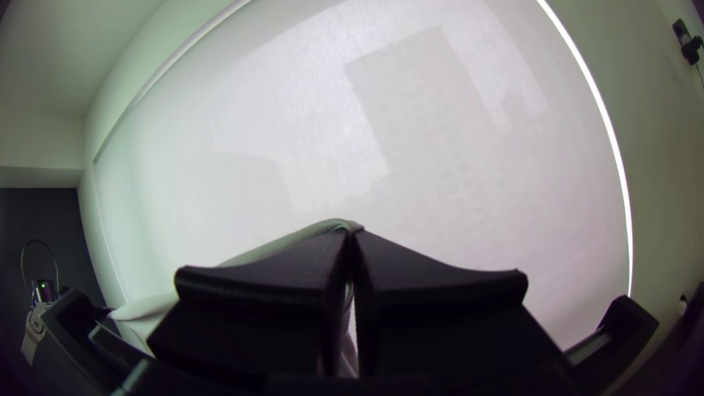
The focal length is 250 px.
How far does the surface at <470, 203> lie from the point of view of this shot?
42.7 cm

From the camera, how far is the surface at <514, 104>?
41.5 cm

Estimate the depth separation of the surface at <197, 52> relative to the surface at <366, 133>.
12.1 cm

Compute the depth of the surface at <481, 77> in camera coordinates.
43.3 cm

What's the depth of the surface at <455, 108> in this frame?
44.2 cm

